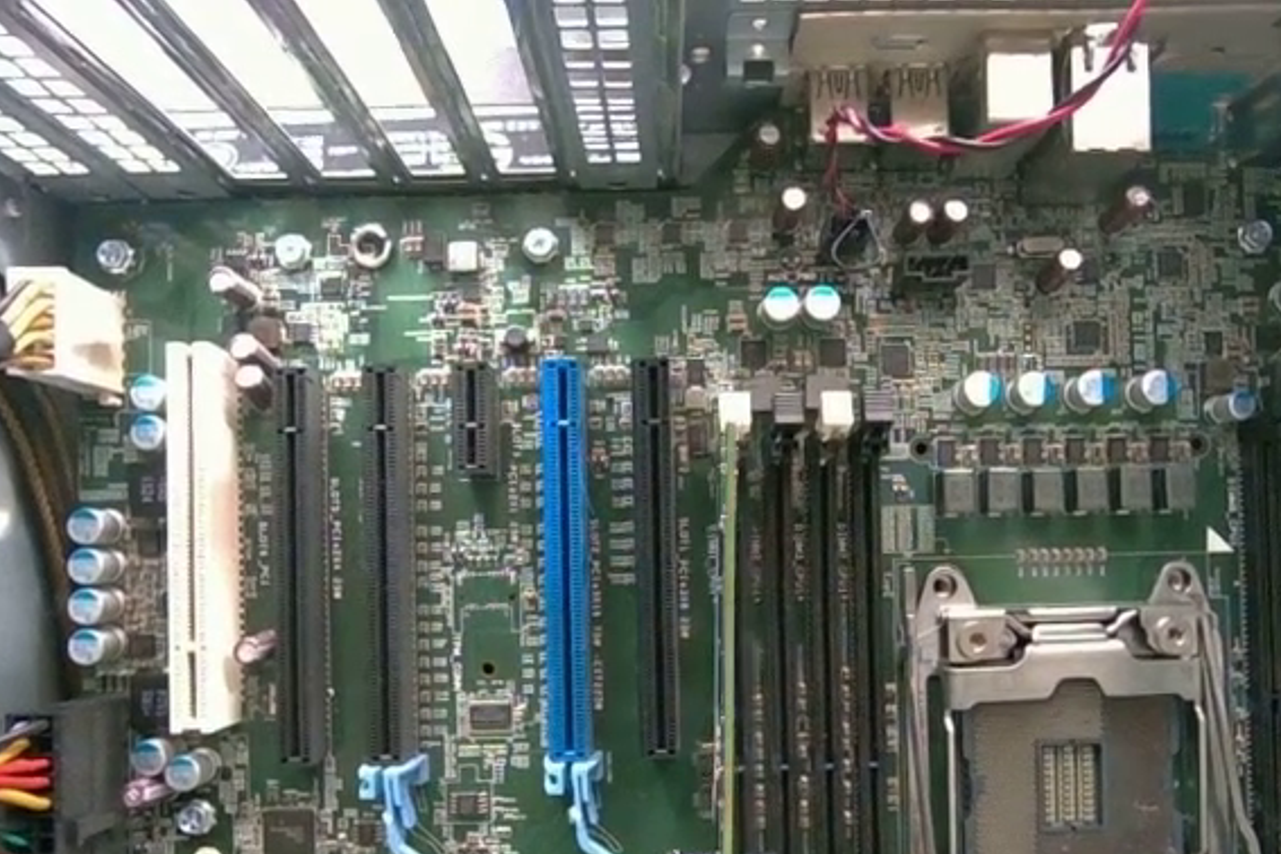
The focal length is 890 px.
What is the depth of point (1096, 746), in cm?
20.7
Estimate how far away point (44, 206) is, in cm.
20.4
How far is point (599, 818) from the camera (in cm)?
20.8
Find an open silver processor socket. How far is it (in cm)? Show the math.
Position in the image: (1069, 778)
Edges: (911, 784), (1239, 781)
Size in pixels = √((1239 − 911)² + (784 − 781)²) = 328 px
Physical size ≈ 7.7 cm
Distance from the camera = focal length × physical size / size in pixels = 890 × 7.7 / 328 = 20.9 cm
